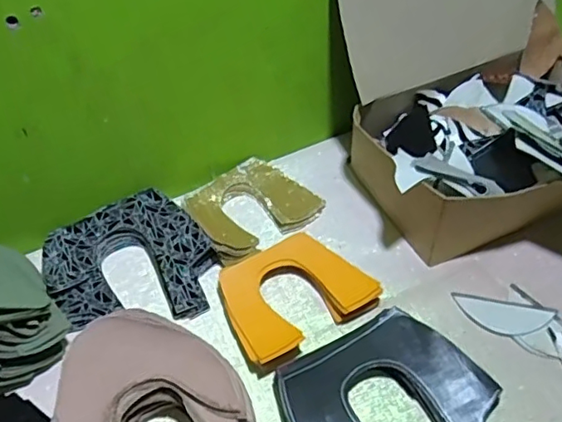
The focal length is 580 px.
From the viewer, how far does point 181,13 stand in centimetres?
67.1

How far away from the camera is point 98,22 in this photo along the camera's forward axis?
0.60 metres

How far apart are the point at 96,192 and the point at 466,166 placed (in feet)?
1.52

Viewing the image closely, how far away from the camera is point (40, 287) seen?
1.961 feet

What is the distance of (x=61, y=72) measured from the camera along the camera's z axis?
58.8 cm

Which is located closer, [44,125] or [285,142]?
[44,125]

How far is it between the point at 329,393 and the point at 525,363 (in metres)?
0.20

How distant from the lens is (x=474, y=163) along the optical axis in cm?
71.7

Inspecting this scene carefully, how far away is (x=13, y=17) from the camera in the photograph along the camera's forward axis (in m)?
0.54

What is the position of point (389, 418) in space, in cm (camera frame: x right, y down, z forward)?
(10.4, 19.8, 55.9)

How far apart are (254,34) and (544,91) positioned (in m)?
0.38

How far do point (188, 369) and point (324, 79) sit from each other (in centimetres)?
44.8

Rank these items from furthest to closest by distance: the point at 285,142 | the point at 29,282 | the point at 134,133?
the point at 285,142, the point at 134,133, the point at 29,282

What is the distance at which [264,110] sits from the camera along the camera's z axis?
78.4 cm

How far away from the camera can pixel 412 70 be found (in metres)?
0.74

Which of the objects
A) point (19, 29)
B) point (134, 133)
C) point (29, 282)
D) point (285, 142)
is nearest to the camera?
point (19, 29)

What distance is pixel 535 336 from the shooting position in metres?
0.61

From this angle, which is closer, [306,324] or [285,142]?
[306,324]

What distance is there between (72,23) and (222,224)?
291 millimetres

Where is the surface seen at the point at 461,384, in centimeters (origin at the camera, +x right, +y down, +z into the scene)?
(16.8, 16.2, 55.0)

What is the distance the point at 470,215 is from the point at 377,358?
18.5cm

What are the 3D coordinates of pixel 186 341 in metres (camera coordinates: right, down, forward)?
(-0.093, 0.128, 0.561)

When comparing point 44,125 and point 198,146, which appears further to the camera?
point 198,146
